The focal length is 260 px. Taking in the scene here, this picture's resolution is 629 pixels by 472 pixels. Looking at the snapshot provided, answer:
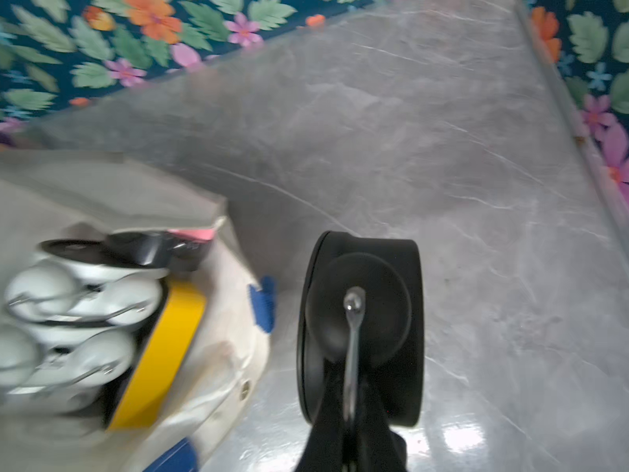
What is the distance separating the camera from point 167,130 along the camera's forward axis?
50.8 centimetres

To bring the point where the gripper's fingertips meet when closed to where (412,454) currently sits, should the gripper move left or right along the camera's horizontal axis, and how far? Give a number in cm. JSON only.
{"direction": "right", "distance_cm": 10.1}

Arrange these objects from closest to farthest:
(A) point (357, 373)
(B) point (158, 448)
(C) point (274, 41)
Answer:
1. (A) point (357, 373)
2. (B) point (158, 448)
3. (C) point (274, 41)

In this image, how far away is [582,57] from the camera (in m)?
0.31

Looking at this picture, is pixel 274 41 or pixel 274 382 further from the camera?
pixel 274 41

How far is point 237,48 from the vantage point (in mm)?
499

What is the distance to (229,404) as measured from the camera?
0.814 feet

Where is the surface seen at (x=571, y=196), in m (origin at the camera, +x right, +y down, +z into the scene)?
(0.318, -0.045, 0.293)

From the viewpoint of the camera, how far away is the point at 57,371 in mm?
268

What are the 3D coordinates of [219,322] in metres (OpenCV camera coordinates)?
(-0.104, 0.090, 0.311)

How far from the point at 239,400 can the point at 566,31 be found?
582 millimetres

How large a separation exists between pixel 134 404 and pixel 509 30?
0.65 m

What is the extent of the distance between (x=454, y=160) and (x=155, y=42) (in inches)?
21.08

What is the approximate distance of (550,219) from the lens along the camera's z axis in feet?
0.97

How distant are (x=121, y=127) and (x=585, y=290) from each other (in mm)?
770

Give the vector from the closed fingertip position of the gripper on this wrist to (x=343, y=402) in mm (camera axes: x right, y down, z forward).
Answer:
(-3, -5, -21)

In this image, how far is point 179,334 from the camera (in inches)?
11.97

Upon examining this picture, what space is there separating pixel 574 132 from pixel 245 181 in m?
0.47

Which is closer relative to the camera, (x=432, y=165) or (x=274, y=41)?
(x=432, y=165)

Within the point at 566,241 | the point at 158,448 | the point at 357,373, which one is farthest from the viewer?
the point at 566,241

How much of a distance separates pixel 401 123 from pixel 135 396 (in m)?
0.44

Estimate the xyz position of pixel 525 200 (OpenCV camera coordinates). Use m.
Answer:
(0.267, -0.042, 0.307)

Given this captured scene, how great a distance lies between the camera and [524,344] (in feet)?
0.91

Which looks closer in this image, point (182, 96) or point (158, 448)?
point (158, 448)

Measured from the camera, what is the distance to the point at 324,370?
0.12 metres

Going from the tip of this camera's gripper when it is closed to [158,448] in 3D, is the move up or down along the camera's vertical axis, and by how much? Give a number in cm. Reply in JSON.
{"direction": "down", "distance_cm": 11.1}

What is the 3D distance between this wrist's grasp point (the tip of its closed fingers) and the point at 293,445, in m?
0.30
